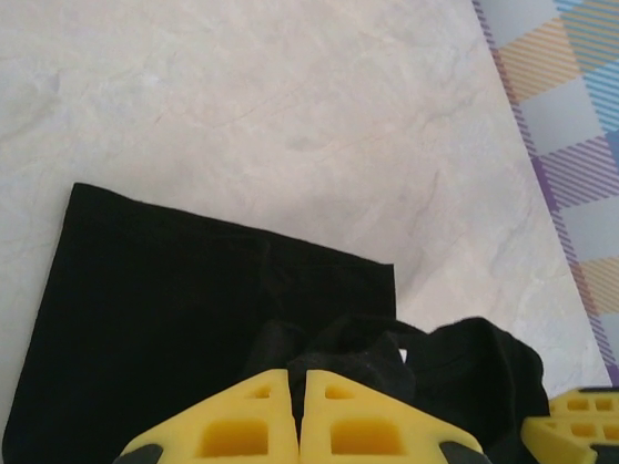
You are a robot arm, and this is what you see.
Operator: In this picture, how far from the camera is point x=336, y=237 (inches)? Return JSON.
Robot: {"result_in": 13.3}
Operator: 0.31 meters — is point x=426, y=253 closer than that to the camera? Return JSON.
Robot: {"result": false}
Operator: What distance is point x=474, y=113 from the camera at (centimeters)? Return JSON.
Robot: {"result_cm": 53.3}
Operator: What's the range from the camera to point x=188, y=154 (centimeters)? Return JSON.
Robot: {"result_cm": 27.2}
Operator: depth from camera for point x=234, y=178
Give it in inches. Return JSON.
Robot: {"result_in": 11.4}
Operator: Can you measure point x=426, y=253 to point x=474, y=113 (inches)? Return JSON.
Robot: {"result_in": 8.9}
